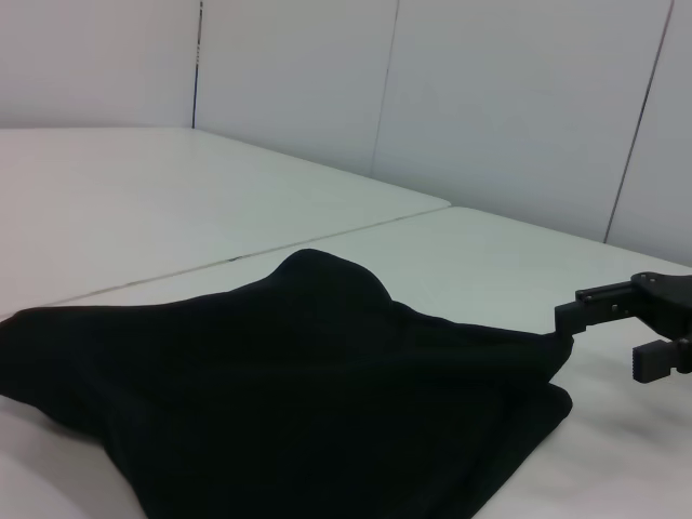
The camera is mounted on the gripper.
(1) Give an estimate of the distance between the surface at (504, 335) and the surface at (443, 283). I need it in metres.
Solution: 0.131 m
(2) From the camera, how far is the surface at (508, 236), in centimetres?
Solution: 81.7 cm
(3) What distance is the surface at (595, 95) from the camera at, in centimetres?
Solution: 85.1 cm
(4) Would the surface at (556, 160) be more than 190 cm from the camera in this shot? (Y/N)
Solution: N
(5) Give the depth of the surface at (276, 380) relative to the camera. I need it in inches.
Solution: 14.8 in
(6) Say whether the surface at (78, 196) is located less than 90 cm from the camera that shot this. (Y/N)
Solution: Y
